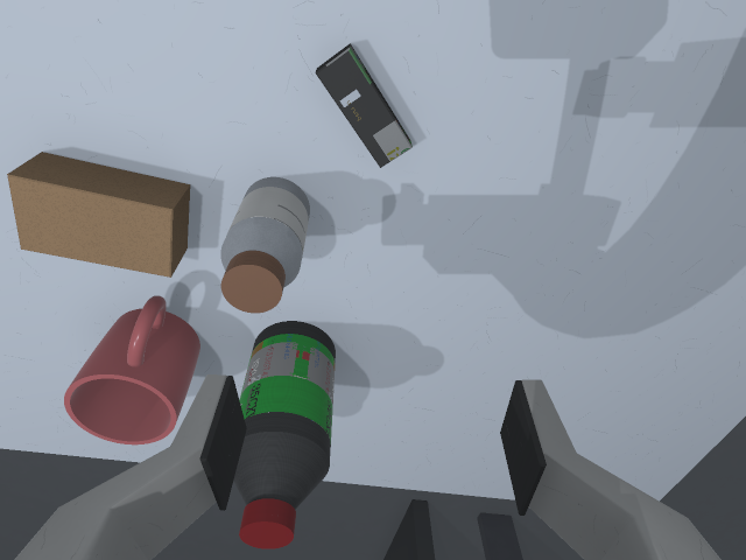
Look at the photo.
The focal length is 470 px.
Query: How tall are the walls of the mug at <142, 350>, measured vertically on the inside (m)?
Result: about 0.06 m
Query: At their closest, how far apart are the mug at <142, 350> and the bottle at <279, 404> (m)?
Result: about 0.04 m
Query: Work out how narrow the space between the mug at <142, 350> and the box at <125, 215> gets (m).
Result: about 0.02 m
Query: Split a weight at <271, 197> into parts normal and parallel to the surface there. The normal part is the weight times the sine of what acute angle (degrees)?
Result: about 0°
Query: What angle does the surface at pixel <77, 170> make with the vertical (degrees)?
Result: about 0°
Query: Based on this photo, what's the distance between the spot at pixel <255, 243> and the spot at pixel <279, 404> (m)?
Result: about 0.11 m
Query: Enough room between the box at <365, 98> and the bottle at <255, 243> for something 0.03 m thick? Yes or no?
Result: yes
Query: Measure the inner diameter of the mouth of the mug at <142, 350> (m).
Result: about 0.06 m
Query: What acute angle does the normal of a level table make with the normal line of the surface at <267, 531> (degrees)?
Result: about 0°
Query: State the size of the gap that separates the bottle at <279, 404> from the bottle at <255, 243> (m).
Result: about 0.07 m
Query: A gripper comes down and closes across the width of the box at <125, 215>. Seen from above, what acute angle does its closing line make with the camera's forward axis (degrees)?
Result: about 15°
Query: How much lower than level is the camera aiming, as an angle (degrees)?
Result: about 55°
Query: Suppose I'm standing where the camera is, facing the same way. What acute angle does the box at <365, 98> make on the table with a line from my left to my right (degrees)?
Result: about 57°
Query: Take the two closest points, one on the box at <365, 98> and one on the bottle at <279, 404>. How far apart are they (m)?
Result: about 0.14 m
